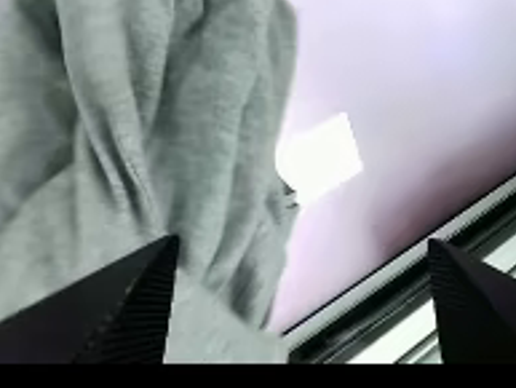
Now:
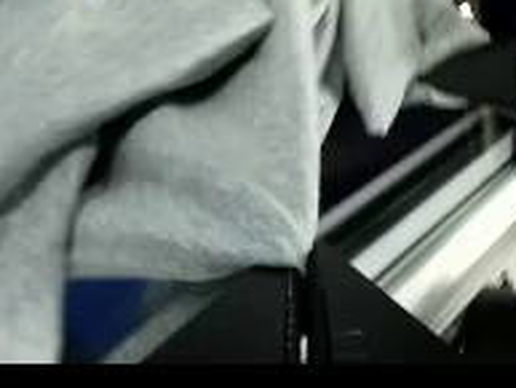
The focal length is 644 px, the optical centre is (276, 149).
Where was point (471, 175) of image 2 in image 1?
out of view
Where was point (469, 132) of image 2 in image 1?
out of view
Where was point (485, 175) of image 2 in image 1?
out of view
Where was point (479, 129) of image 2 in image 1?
out of view
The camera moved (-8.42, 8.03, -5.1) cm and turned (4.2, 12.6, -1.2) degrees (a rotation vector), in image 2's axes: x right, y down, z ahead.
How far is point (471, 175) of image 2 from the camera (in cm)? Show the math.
Same point in image 1: out of view, so can't triangulate
Depth by eye: about 62.1 cm
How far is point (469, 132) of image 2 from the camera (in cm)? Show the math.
Same point in image 1: out of view, so can't triangulate
Depth by eye: about 61.8 cm
